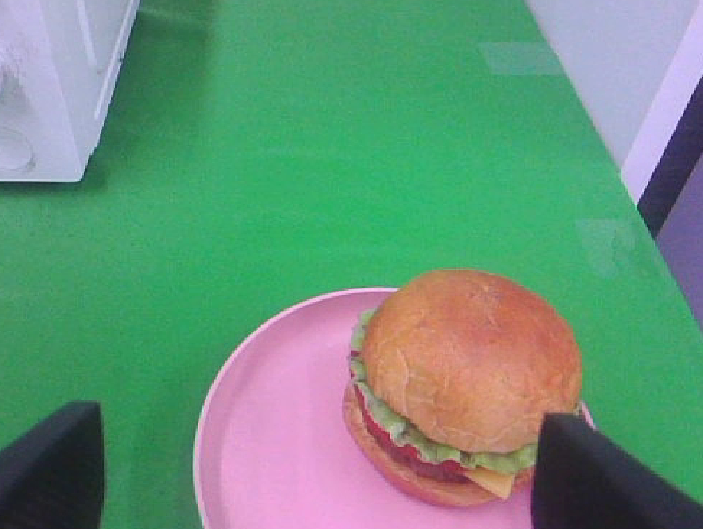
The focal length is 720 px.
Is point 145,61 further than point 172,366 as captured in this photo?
Yes

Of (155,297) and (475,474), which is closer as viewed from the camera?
(475,474)

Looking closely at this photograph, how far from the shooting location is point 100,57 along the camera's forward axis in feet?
1.72

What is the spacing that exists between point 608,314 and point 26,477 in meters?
0.43

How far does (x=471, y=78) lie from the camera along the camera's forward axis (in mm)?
648

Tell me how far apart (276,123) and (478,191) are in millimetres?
172

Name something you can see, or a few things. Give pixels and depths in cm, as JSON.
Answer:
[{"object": "burger", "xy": [465, 385], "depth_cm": 32.4}]

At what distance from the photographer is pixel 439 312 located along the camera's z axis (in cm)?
34.1

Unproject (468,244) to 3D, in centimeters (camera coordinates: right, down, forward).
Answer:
(8.1, -1.4, 50.5)

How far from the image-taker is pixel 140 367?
16.54 inches

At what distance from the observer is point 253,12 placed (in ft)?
2.32

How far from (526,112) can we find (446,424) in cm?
36.7

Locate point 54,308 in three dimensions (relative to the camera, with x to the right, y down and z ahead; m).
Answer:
(-0.185, 0.027, 0.447)

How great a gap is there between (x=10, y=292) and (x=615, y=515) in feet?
1.42

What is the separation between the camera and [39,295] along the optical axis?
1.488 feet

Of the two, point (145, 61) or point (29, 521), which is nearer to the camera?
point (29, 521)

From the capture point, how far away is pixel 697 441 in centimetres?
40.7

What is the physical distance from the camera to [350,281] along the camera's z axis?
475mm
